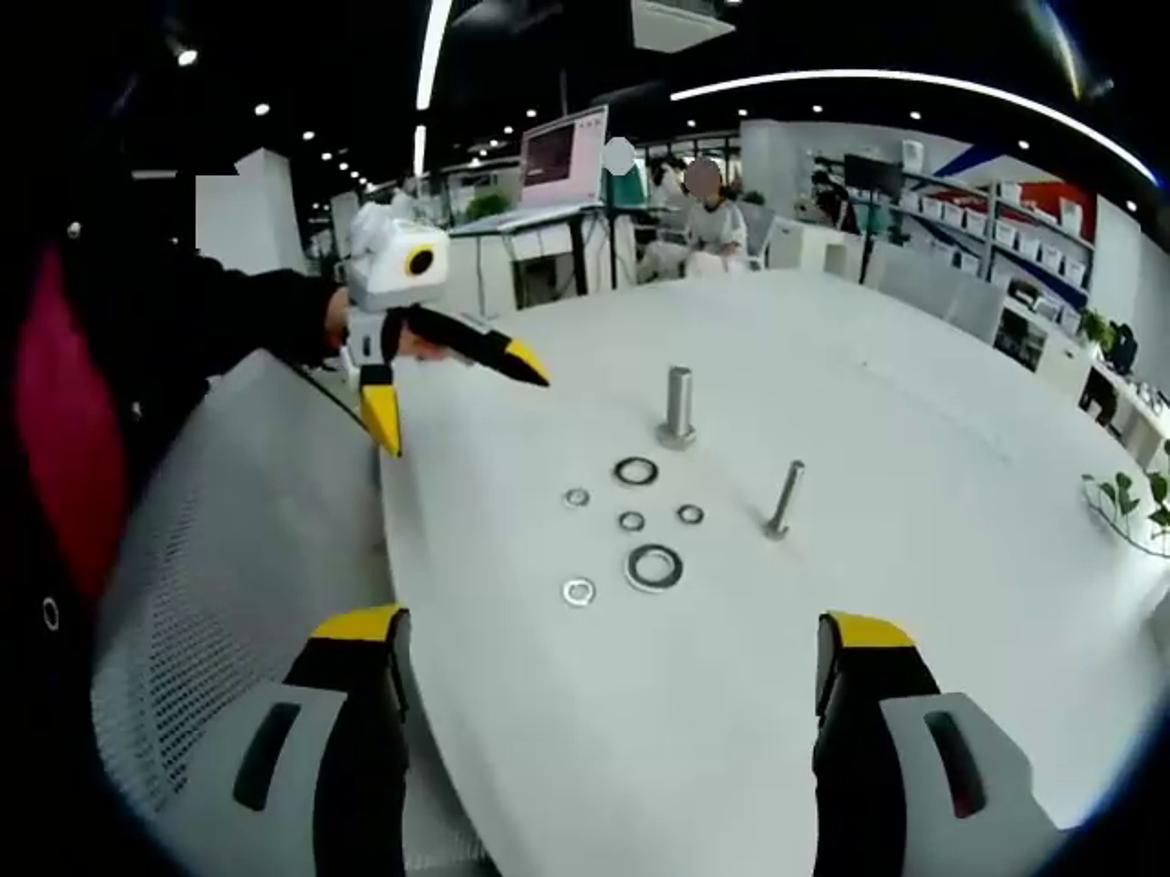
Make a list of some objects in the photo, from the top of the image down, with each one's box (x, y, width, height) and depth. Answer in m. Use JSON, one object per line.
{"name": "computer monitor", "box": [521, 106, 88, 100], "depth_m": 0.730}
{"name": "green potted plant", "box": [466, 190, 44, 33], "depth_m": 2.728}
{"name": "white mesh chair", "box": [737, 201, 42, 69], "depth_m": 2.255}
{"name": "silver metal bolt", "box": [656, 365, 41, 84], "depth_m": 0.313}
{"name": "silver metal bolt", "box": [764, 460, 42, 81], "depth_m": 0.234}
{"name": "metal washer", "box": [676, 504, 30, 22], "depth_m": 0.260}
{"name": "metal washer", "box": [618, 512, 27, 22], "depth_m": 0.259}
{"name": "metal washer", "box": [561, 577, 35, 31], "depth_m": 0.217}

